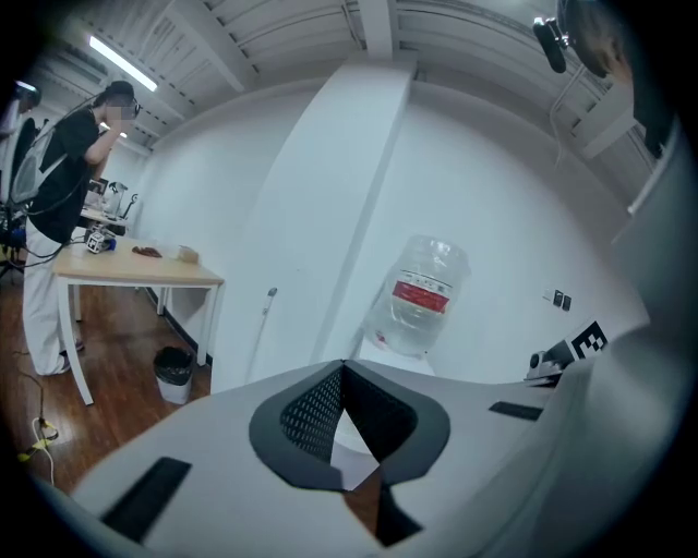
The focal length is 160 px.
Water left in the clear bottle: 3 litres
- distance camera the spot near 269,300
Use metres.
- 0.663 m
- Estimate the distance from the camera to point 400,156. Use metres.
- 0.843 m
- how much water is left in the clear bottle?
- 3 litres
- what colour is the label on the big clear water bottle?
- The label is mostly red.
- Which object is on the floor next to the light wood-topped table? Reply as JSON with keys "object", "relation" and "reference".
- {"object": "trash bin with black liner", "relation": "next to", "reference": "wood-topped table"}
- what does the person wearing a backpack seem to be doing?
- Standing at a table, hands raised near their face
- Tell me: point 203,356 or point 352,245, which is nearer the camera?
- point 352,245
